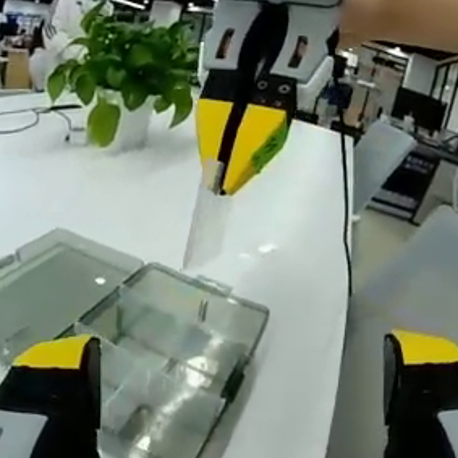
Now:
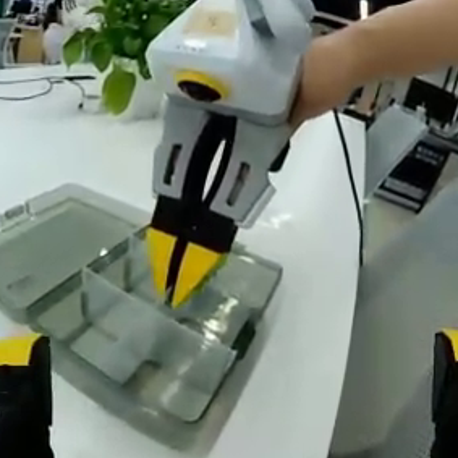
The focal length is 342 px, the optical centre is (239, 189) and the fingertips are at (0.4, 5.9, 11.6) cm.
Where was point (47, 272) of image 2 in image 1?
[42, 324]
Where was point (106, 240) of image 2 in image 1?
[96, 289]
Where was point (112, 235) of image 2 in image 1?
[102, 283]
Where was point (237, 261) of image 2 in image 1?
[224, 304]
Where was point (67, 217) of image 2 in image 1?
[57, 264]
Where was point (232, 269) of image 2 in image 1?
[220, 312]
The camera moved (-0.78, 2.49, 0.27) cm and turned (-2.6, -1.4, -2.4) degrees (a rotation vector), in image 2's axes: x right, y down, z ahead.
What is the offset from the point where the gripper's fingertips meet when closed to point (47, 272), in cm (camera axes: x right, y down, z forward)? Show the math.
Match in image 1: (42, 324)
Lens distortion: too large to triangulate
Depth ≈ 21.6 cm
Right of the camera ≈ -14.0 cm
Down from the camera ≈ 6.1 cm
From the fingertips = (right, down, depth) − fingertips = (-14.0, 6.1, 21.6) − (0.4, 5.9, 11.6) = (-14.4, 0.2, 10.0) cm
Between the fingers? no
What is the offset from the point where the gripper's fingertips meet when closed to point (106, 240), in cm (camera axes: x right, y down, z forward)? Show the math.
Match in image 1: (96, 289)
Lens distortion: too large to triangulate
Depth ≈ 27.5 cm
Right of the camera ≈ -11.4 cm
Down from the camera ≈ 4.4 cm
From the fingertips = (right, down, depth) − fingertips = (-11.4, 4.4, 27.5) − (0.4, 5.9, 11.6) = (-11.8, -1.5, 15.9) cm
Between the fingers? no
